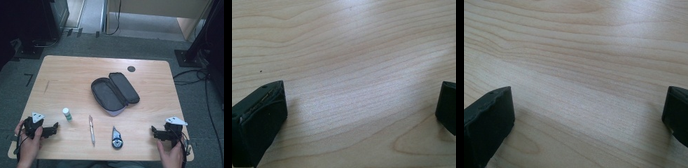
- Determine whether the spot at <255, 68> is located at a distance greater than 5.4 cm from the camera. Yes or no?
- yes
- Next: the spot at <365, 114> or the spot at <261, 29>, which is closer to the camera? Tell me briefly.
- the spot at <365, 114>
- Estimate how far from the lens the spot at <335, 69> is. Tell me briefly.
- I'd say 11.0 cm.
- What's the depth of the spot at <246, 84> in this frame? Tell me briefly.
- That's 10.5 cm.
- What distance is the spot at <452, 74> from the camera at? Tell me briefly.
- 10.7 cm.
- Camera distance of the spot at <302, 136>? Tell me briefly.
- About 9.2 cm from the camera.
